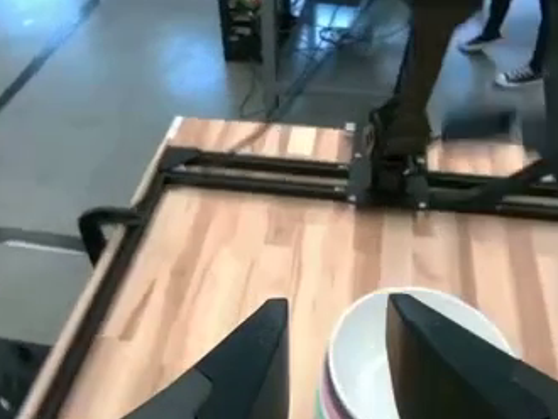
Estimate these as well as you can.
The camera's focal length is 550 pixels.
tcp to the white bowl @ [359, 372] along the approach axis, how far 27 cm more.
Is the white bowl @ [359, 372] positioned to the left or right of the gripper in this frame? My answer: right.
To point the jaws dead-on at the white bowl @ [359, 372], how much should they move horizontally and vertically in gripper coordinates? Go 5 cm to the right and 20 cm down.
